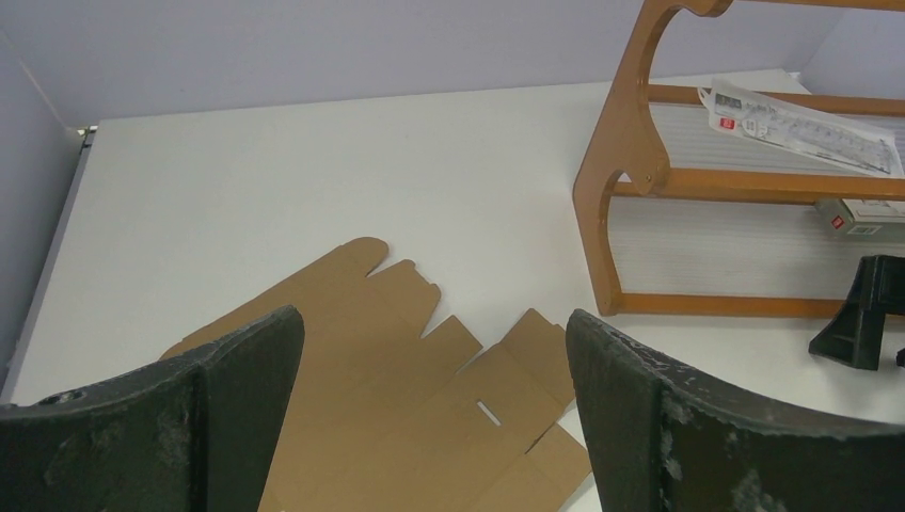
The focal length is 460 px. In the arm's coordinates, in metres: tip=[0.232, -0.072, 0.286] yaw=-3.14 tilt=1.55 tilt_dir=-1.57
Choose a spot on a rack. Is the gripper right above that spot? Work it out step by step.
Rack: at (626, 149)
Going straight down, the gripper lands at: (411, 492)
Gap right in the picture ≈ 0.180 m
Gap up in the picture ≈ 0.269 m
Picture right, in the arm's axes = (cos(yaw), sin(yaw)) = (cos(-3.14), sin(-3.14)) = (-1.000, -0.002)
Picture up, in the arm's axes = (-sin(yaw), cos(yaw)) = (0.002, -1.000)
Move = gap right × picture right + gap up × picture up = 0.180 × (-1.000, -0.002) + 0.269 × (0.002, -1.000) = (-0.179, -0.269) m
Goal = tip + move = (0.232, -0.072) + (-0.179, -0.269) = (0.053, -0.341) m
Length of the move = √((-0.179)² + (-0.269)²) = 0.323 m
Lined up (within 0.02 m)? 0.323 ≥ 0.02, so no
